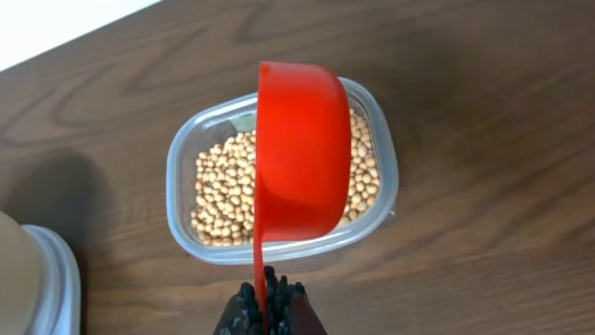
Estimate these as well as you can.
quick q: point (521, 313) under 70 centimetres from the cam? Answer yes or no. Yes.
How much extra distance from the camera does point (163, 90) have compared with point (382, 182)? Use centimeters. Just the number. 16.8
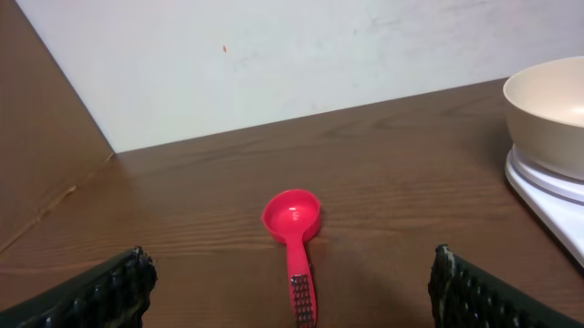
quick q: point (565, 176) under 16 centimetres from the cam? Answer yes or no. No.
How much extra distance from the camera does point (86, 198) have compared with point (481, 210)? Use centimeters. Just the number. 24.4
